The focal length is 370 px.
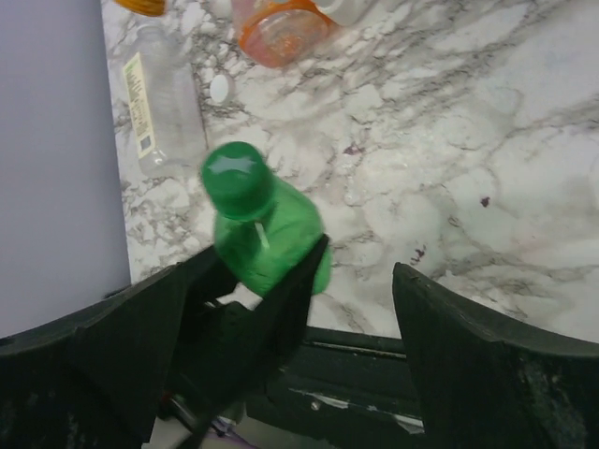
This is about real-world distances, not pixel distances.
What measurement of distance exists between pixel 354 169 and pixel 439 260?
0.133 meters

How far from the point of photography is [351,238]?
0.421m

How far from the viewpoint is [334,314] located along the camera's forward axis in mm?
444

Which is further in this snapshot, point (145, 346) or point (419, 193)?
point (419, 193)

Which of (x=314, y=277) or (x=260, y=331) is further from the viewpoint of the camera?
(x=314, y=277)

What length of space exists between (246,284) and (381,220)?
0.720ft

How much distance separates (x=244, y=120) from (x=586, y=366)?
1.639 ft

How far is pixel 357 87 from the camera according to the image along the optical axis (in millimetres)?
398

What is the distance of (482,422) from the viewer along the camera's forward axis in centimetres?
7.5

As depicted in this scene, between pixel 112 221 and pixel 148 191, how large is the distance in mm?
144

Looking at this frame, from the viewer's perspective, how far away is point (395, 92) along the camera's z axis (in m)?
0.374

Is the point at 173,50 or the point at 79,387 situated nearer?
the point at 79,387

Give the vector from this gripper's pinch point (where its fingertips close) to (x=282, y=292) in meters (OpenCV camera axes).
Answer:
(-0.006, 0.018, 0.063)

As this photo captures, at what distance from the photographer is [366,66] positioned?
1.280 ft

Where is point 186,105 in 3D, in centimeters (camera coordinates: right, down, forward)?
(-17.0, -18.0, 53.8)

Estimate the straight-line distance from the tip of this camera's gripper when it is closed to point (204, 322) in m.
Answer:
0.081

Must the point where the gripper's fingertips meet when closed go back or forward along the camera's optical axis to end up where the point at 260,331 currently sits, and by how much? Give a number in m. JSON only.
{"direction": "forward", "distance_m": 0.049}

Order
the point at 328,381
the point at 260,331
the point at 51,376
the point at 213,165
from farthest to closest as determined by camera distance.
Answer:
the point at 328,381
the point at 260,331
the point at 213,165
the point at 51,376

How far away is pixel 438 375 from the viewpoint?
0.099m

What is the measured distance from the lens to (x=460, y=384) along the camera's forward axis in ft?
0.277

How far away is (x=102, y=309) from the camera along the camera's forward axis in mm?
99

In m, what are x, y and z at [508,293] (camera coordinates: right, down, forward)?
(0.186, 0.060, 0.328)

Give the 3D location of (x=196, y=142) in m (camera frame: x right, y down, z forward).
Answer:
(-0.157, -0.125, 0.540)

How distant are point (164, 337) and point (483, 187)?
0.306 m

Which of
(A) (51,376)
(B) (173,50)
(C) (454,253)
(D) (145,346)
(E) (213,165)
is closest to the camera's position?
(A) (51,376)

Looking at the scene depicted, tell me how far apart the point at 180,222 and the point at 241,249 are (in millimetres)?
452

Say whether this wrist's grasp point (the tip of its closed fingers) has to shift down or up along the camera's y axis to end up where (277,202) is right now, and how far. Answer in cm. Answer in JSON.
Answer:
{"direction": "up", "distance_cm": 3.2}
